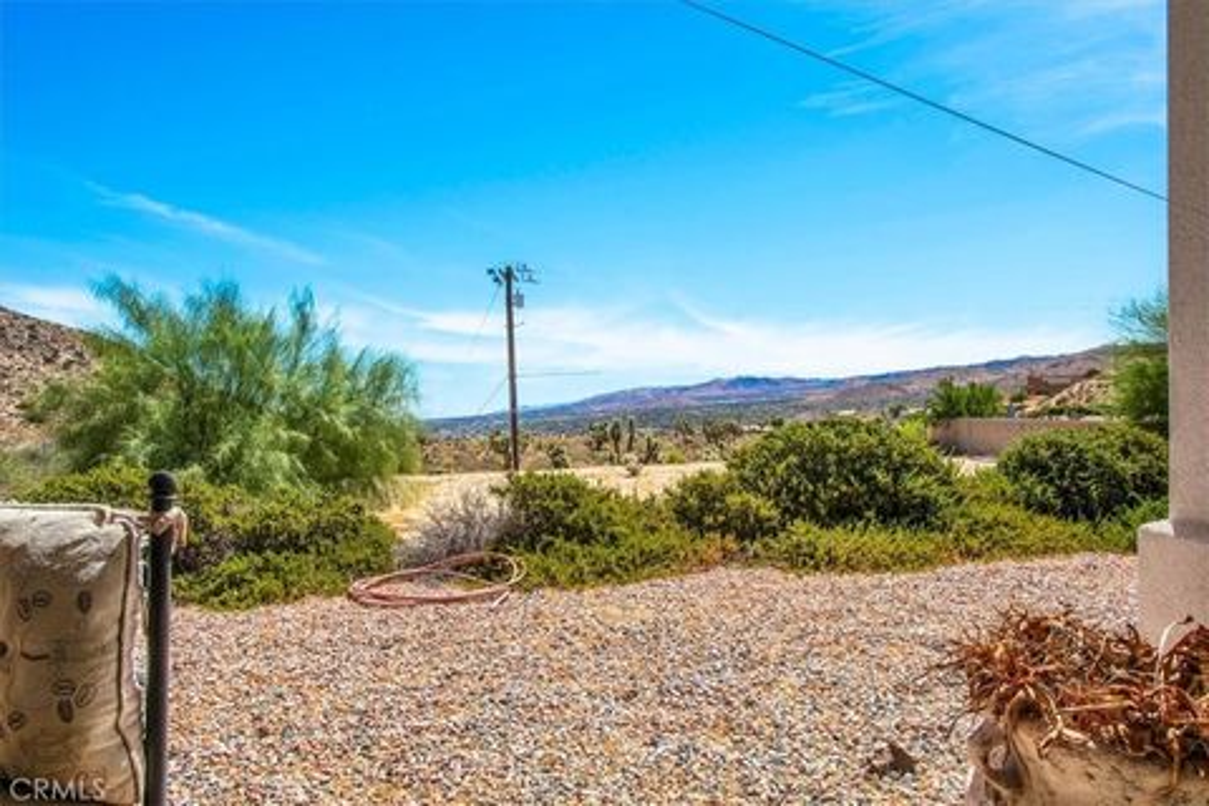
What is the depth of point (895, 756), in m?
3.379
